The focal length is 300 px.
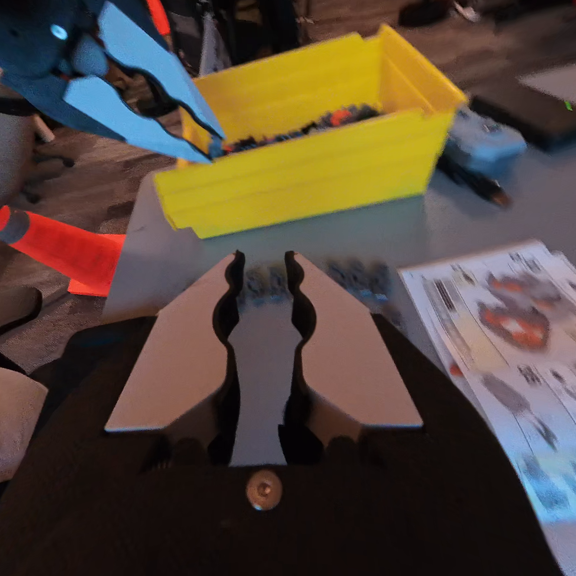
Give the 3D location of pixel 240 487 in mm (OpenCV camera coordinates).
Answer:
(-8, 34, 51)

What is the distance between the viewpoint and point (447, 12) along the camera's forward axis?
2346 mm

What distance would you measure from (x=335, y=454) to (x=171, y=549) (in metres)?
0.03

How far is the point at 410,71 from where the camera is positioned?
0.33m

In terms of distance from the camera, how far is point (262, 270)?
316mm

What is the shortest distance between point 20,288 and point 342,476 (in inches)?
25.49

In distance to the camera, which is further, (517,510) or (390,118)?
(390,118)

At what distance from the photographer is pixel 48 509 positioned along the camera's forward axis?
0.05 metres

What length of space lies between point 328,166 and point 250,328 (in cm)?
17.3

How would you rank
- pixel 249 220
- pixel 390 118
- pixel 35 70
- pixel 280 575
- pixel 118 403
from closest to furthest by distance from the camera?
pixel 280 575, pixel 118 403, pixel 35 70, pixel 390 118, pixel 249 220

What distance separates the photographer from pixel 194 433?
0.219 ft

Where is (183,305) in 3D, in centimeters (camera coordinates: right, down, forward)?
(-3.5, 0.5, 9.7)

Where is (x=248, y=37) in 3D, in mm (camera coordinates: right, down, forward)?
(-225, -1355, 1571)

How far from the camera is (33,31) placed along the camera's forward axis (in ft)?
0.53

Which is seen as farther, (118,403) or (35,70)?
(35,70)

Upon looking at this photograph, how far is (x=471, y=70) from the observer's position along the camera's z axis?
1.87 metres

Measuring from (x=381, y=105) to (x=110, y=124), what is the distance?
14.27 inches

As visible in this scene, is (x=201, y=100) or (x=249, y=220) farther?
(x=249, y=220)

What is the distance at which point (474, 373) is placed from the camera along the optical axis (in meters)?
0.22

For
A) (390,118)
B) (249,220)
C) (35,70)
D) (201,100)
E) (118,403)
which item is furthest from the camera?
(249,220)

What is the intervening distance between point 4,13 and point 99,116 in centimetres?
6.2

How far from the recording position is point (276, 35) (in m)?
1.71

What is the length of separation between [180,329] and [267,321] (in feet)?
0.64
